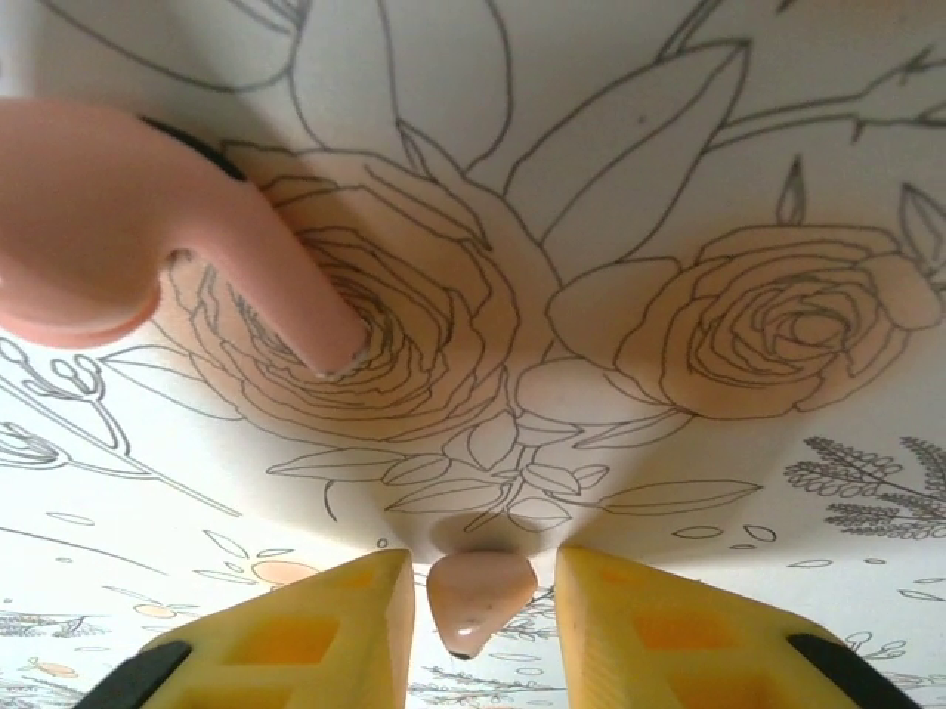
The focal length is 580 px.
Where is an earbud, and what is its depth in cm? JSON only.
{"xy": [478, 590], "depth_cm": 8.6}
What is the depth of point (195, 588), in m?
0.111
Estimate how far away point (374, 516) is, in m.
0.085
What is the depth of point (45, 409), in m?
0.070
